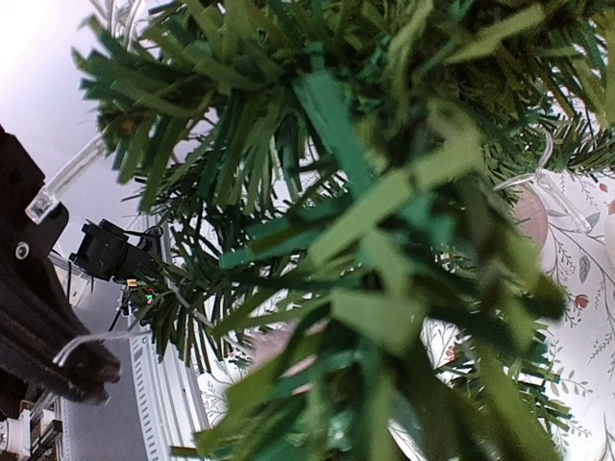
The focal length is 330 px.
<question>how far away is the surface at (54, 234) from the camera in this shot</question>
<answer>4.3 in</answer>
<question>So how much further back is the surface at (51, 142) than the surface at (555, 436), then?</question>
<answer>13.6 in</answer>
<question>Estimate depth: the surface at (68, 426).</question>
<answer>19.6 in</answer>
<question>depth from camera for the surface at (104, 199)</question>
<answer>24.7 in</answer>
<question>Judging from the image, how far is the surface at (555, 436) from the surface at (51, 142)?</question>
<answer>32.7 in</answer>
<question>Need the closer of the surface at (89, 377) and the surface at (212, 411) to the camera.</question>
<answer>The surface at (89, 377)</answer>
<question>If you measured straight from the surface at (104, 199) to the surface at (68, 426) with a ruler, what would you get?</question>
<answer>20.8 in</answer>
